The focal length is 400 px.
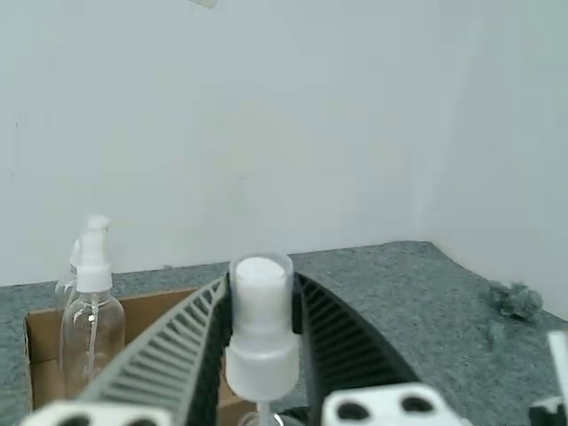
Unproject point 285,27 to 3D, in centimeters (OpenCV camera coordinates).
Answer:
(0.4, -25.9, 55.1)

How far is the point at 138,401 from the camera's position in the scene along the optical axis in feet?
0.252

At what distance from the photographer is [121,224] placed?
54.8cm

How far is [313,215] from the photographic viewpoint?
703 millimetres

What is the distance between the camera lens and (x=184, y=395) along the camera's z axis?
0.259ft

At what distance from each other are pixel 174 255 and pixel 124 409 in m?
0.546

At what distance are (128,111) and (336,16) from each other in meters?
0.324

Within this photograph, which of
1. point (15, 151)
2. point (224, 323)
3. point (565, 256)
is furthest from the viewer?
point (565, 256)

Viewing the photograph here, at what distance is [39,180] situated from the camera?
0.483 m

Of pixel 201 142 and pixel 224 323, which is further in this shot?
pixel 201 142

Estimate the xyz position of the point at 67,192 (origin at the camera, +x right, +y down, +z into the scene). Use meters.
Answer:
(-0.270, -0.030, 0.503)

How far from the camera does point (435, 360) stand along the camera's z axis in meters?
0.492

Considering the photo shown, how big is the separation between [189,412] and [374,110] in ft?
2.161

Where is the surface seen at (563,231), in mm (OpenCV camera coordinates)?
(443, 24, 634)

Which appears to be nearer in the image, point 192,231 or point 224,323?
point 224,323

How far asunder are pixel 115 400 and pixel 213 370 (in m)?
0.025

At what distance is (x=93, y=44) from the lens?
0.456m

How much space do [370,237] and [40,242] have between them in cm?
56.1

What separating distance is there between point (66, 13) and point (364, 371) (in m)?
0.498

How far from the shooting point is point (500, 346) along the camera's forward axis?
53.4cm

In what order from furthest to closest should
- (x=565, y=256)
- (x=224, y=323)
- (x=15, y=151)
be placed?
(x=565, y=256) → (x=15, y=151) → (x=224, y=323)

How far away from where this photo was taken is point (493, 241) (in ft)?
2.427

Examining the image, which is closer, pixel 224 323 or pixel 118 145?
pixel 224 323
